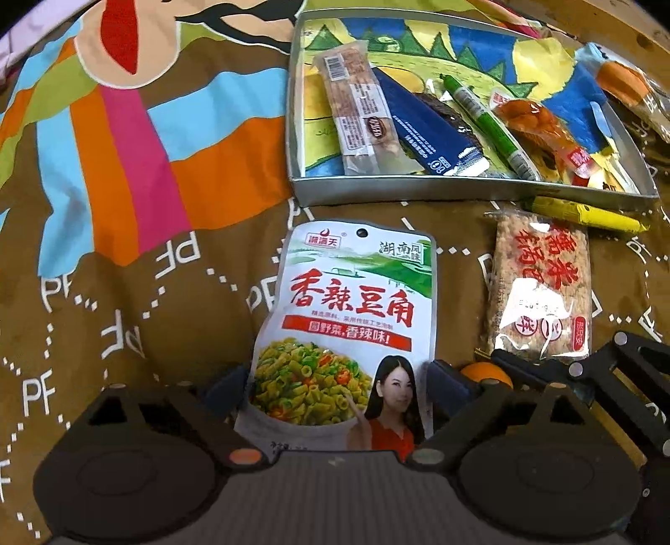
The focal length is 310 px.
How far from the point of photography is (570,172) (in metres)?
0.202

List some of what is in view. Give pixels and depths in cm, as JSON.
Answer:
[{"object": "pouch", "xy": [347, 327], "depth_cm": 15.9}]

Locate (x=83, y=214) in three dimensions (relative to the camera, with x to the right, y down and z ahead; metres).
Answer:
(-0.203, -0.061, 0.181)

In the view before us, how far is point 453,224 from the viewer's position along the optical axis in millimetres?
202

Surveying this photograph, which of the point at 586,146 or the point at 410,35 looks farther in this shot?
the point at 410,35

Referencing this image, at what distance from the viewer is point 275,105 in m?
0.217

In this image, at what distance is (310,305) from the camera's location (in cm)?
16.4

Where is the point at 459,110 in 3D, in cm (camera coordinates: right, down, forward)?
(11.1, -16.4, 23.3)

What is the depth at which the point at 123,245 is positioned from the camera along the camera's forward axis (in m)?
0.183

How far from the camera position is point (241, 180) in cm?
21.1

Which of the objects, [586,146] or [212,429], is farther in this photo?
[586,146]

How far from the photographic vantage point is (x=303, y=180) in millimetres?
184

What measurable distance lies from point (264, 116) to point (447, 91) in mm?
176

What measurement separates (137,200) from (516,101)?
1.124 ft

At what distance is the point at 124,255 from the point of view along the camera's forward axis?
0.180 meters

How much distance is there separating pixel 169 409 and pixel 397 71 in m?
0.329

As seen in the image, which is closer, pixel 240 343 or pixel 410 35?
pixel 240 343

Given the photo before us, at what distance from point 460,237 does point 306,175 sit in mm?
120
